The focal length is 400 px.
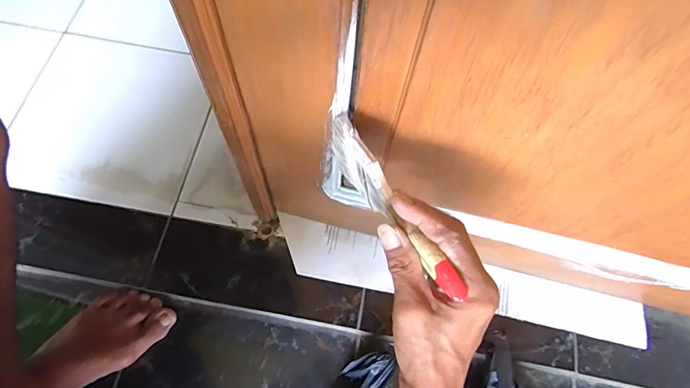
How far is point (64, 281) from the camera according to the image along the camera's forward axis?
56.3 centimetres

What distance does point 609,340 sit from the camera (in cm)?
56.2

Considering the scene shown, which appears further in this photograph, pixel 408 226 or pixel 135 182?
pixel 135 182

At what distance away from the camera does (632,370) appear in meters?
0.556

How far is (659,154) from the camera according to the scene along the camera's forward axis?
291 mm

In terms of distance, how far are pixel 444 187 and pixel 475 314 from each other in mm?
184

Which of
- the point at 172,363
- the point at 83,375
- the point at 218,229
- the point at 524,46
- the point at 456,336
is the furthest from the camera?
the point at 218,229

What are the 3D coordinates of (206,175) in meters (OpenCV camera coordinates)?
(-0.214, -0.028, 0.626)

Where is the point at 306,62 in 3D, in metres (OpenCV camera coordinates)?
(-0.027, -0.095, 0.290)

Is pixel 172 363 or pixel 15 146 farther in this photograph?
pixel 15 146

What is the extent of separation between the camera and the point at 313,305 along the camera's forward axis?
563 millimetres

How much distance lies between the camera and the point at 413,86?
296 mm

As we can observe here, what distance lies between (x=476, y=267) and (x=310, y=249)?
13.86 inches

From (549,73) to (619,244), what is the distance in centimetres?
28.7

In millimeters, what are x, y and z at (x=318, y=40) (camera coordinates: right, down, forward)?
(-17, -102, 269)

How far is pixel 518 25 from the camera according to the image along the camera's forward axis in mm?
228

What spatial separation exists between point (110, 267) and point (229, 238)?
0.549ft

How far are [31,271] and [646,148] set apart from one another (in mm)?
718

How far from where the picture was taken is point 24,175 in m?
0.610

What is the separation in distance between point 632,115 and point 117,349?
588 mm

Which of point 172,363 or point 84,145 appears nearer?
point 172,363

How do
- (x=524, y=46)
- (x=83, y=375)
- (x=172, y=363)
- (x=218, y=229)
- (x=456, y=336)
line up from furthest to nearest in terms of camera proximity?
(x=218, y=229), (x=172, y=363), (x=83, y=375), (x=456, y=336), (x=524, y=46)

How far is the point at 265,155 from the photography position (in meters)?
0.455
